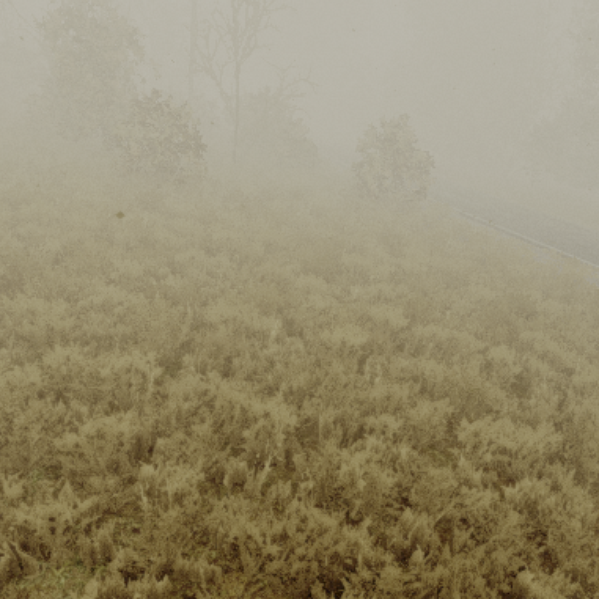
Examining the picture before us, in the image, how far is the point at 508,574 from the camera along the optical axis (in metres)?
4.08

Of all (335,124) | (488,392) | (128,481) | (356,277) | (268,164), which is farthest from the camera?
(335,124)

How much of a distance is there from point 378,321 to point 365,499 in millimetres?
3516

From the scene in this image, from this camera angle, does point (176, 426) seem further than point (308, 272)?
No

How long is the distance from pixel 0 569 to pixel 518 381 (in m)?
6.46

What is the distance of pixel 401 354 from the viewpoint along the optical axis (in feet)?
23.9

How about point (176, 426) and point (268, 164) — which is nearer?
point (176, 426)

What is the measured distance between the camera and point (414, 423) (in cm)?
547

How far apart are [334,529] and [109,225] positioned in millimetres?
8695

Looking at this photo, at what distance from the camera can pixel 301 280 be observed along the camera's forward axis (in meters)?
8.77

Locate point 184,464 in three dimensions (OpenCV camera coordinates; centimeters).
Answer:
(-94, 141, 447)

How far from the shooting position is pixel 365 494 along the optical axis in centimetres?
439

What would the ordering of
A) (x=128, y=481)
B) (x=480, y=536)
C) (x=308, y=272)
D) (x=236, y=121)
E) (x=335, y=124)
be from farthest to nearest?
(x=335, y=124) > (x=236, y=121) > (x=308, y=272) > (x=128, y=481) > (x=480, y=536)

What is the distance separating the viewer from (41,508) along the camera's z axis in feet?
12.6

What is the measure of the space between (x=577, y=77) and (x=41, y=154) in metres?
26.9

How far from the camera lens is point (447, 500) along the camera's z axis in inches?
174

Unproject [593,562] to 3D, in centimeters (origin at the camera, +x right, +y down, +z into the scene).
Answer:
(271, 242, 427)

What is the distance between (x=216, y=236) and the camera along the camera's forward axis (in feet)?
34.2

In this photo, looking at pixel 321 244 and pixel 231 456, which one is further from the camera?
pixel 321 244

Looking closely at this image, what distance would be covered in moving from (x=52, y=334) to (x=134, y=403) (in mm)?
1969

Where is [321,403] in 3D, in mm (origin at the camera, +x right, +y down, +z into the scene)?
(268, 1122, 5462)
